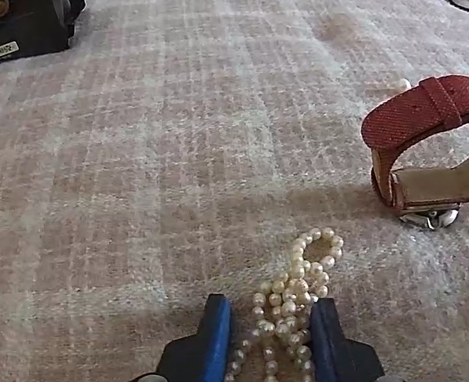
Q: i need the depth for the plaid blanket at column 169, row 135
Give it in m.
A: 0.174 m
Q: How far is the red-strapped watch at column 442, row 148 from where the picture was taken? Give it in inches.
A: 6.6 in
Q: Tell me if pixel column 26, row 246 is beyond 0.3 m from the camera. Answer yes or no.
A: no
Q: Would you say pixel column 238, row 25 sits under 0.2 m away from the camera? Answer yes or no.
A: no
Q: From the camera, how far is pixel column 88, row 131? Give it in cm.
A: 17.9 cm
